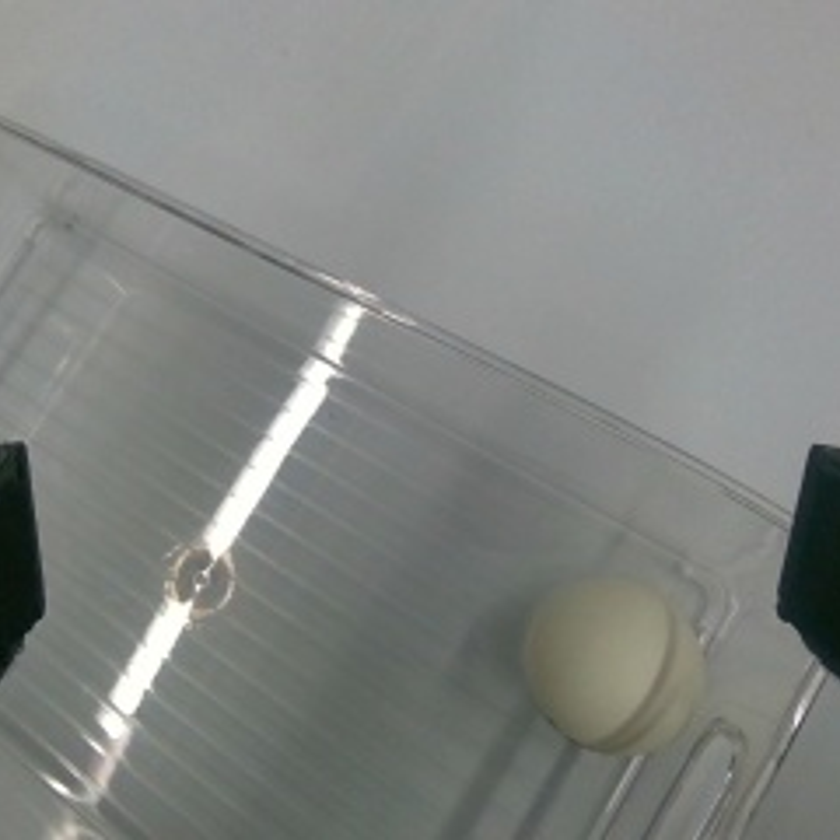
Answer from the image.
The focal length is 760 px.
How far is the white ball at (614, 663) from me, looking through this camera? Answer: 166 mm.
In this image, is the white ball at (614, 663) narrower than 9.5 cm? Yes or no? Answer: Yes.
